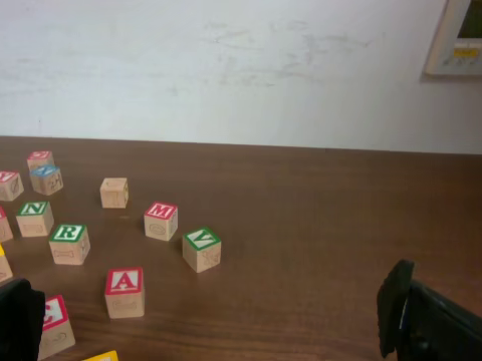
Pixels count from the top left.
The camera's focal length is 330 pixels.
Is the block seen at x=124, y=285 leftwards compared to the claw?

Yes.

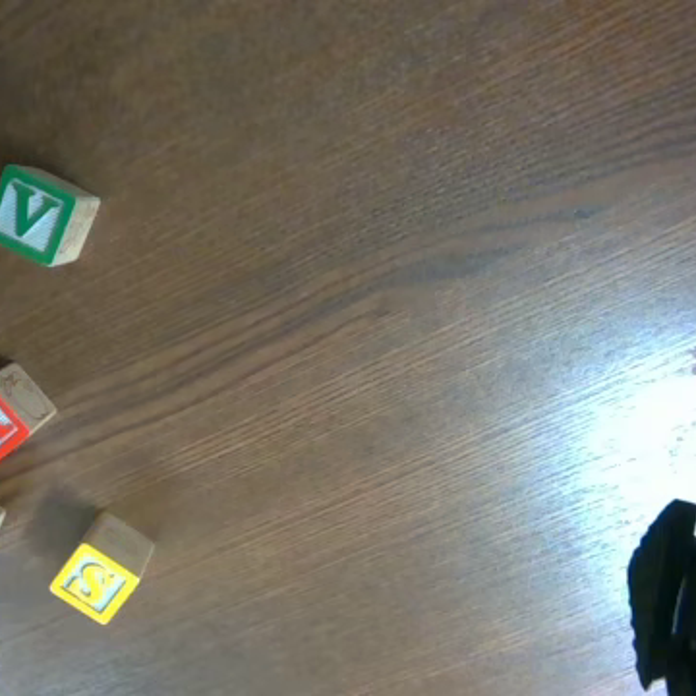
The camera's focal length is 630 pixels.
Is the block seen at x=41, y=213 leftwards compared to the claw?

Yes.

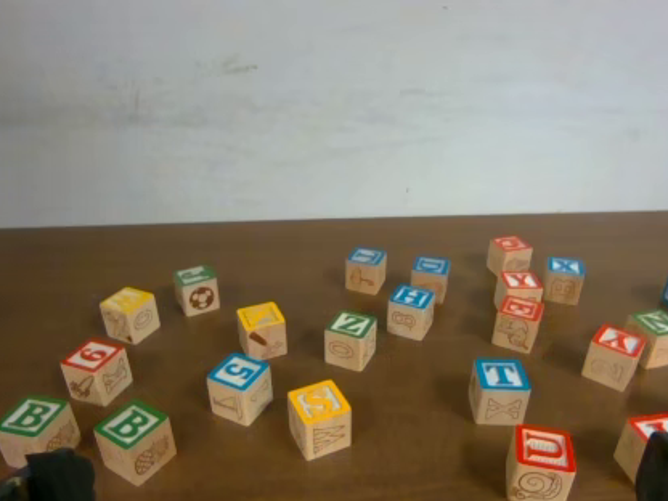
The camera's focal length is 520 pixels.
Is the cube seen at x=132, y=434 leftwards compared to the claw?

Yes.

